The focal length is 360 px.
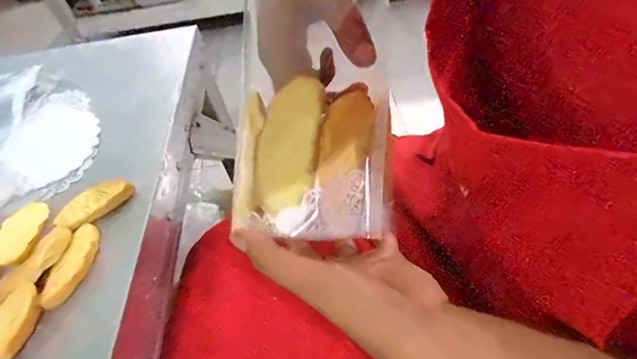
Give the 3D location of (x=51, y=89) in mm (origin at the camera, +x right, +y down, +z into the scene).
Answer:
(-443, -148, 597)

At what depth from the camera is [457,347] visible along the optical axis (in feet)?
0.675

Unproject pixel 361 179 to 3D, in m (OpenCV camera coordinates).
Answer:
(0.028, 0.000, 0.232)

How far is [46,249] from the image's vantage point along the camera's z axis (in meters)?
0.363

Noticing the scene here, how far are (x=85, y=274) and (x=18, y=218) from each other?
10.6 centimetres

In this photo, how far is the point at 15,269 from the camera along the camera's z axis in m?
0.347

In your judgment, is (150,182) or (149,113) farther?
(149,113)

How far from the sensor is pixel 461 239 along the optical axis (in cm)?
23.0

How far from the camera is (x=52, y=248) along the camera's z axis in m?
0.365

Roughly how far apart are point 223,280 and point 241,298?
31mm

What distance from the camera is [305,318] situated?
45.3 cm

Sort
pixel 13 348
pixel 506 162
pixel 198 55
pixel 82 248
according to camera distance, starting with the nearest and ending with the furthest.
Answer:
pixel 506 162 → pixel 13 348 → pixel 82 248 → pixel 198 55

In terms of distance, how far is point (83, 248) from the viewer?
0.369 meters

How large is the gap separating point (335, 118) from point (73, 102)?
1.672 feet

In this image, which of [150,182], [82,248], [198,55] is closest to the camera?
[82,248]

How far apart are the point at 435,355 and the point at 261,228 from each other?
124mm

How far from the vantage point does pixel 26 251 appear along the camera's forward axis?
353 mm

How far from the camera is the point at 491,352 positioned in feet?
0.659

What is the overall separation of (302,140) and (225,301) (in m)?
0.300

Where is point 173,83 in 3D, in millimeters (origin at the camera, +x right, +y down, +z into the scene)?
(-227, -149, 562)

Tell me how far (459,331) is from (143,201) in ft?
1.160

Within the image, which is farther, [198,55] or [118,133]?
[198,55]

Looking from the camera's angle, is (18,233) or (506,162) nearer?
(506,162)
